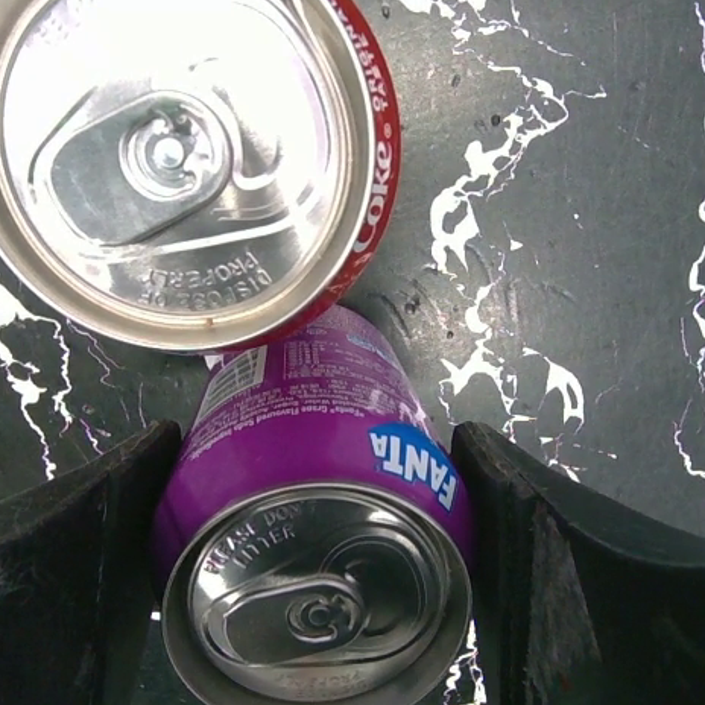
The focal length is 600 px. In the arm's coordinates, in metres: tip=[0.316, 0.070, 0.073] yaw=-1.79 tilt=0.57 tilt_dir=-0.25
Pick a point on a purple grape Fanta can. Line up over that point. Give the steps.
Purple grape Fanta can: pixel (313, 527)
Going straight down, the gripper lands at: (321, 433)
Offset right in the picture ~ -0.001 m
Offset up in the picture ~ 0.008 m, after correcting for the viewing angle (in raw pixels, the point is below the landing spot)
Picture right, in the arm's axes = (cos(yaw), sin(yaw)) = (cos(-1.79), sin(-1.79)) = (-0.217, -0.976)
Picture up, in the arm's axes = (-sin(yaw), cos(yaw)) = (0.976, -0.217)
Move = offset right * picture right + offset up * picture up = -0.001 * (-0.217, -0.976) + 0.008 * (0.976, -0.217) = (0.008, -0.001) m
New position = tip + move = (0.316, 0.070) + (0.008, -0.001) = (0.324, 0.069) m
Distance to move = sqrt(0.008**2 + (-0.001)**2) = 0.008 m
Lined up already (within 0.02 m)? 0.008 < 0.02, so yes
